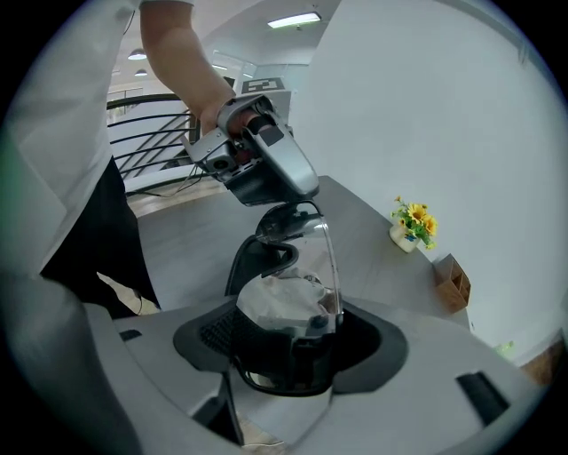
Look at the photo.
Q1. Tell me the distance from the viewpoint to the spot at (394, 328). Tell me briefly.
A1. The range from the camera to the spot at (394, 328) is 5 cm.

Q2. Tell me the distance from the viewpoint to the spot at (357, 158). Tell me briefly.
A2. The range from the camera to the spot at (357, 158) is 58 cm.

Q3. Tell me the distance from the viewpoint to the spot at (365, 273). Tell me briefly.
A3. The range from the camera to the spot at (365, 273) is 29 cm.

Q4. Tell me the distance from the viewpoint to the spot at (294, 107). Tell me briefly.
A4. The range from the camera to the spot at (294, 107) is 66 cm.

